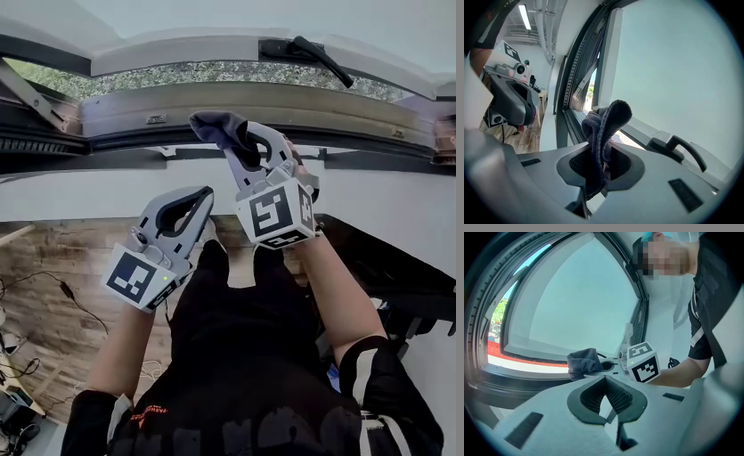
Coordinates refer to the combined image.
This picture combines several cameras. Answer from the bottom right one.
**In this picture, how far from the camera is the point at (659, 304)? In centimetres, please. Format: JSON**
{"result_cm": 52.5}

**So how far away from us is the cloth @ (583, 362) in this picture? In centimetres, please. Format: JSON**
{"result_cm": 16.0}

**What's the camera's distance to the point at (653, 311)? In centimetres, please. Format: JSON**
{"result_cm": 56.9}

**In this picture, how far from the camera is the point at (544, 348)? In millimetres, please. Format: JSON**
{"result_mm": 230}

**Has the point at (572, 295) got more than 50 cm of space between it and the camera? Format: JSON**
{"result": false}

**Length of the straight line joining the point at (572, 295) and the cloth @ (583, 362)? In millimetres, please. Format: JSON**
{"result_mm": 290}

